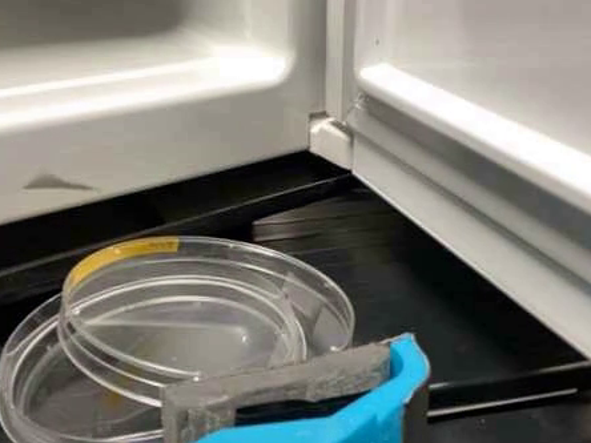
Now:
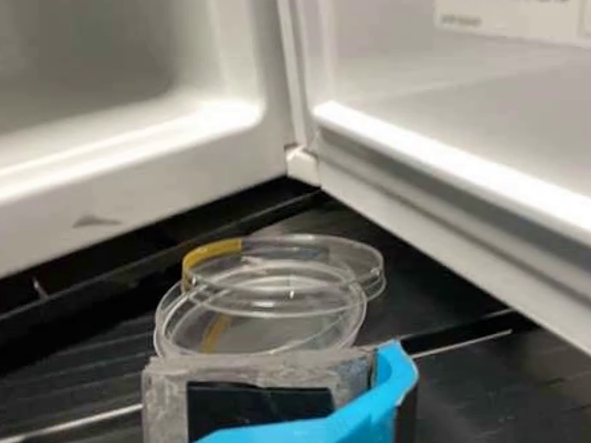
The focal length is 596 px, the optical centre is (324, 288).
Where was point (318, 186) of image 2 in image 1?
[348, 170]
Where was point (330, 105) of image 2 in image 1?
[384, 69]
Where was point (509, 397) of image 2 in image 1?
out of view
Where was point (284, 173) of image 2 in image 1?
[305, 149]
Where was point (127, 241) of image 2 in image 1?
[98, 212]
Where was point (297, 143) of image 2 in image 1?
[327, 113]
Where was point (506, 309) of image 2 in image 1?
[575, 361]
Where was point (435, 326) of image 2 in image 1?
[484, 377]
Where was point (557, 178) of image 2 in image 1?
out of view
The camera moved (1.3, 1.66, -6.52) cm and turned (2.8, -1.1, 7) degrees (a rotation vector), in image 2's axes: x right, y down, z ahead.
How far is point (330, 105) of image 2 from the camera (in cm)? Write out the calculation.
In image 1: (384, 69)
Lens distortion: small
With the camera's turn undone = (384, 69) rotated by (-2.8, 1.1, -7) degrees = (369, 95)
Parallax in x = 369 − 330 = 39 px
Pixels from centre = 369 − 324 = 45 px
Depth = (focal length × move right − pixels from centre × move ahead) ÷ parallax = (596 × 1.3 − 45 × (-6.52)) ÷ 39 = (774.8 − (-293.4)) ÷ 39 = 1068.2 ÷ 39 = 27.4 cm
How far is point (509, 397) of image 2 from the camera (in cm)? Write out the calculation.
In image 1: out of view, so can't triangulate
Depth ≈ 22.4 cm
